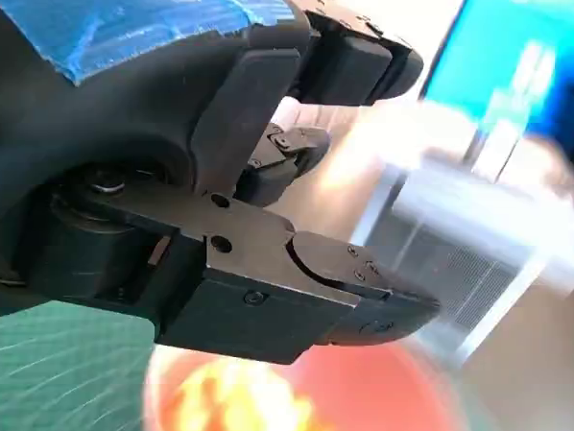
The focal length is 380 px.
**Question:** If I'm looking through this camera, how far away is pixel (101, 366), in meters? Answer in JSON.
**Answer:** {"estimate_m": 0.302}

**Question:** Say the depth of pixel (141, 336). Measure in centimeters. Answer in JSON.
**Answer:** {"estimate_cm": 34.0}

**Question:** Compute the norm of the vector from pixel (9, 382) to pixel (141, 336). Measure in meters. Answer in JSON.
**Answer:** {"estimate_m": 0.099}

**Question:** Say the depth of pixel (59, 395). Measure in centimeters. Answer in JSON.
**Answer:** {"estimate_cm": 27.2}

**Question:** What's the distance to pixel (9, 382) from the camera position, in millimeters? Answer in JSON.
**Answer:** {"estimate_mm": 267}

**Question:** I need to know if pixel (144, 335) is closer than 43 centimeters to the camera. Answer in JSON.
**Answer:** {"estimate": true}

